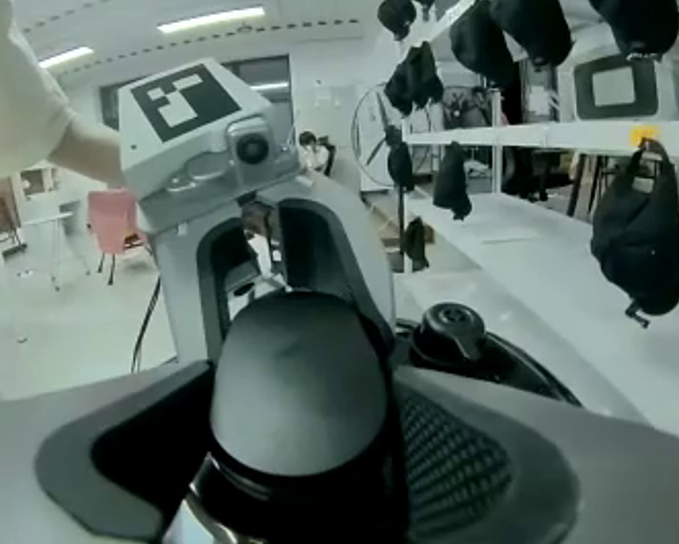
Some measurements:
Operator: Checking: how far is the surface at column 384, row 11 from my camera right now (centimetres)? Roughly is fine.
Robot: About 123 cm from the camera.
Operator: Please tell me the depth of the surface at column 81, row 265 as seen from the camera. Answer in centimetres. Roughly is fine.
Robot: 276 cm from the camera.
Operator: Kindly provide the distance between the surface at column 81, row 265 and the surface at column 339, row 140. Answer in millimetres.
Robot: Approximately 3646 mm.
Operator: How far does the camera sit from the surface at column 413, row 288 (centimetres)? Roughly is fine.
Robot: It's about 180 cm away.
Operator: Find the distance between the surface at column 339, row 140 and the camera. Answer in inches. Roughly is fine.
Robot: 161 in.
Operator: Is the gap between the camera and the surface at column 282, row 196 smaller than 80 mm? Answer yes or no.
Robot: no
